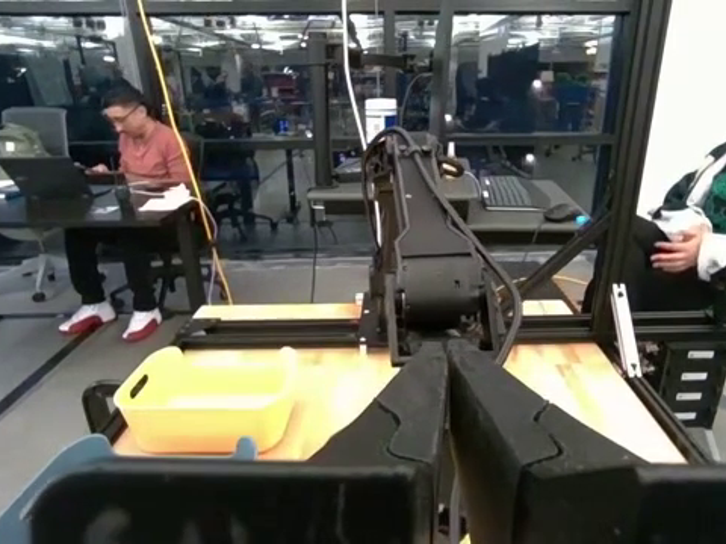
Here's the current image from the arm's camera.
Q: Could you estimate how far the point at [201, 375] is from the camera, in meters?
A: 0.729m
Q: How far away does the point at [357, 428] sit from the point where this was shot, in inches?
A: 2.6in
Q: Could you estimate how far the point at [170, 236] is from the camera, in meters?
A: 2.520m
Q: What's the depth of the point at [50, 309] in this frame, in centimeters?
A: 301.1cm
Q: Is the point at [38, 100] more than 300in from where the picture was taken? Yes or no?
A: no
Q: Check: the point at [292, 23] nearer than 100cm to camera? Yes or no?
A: no
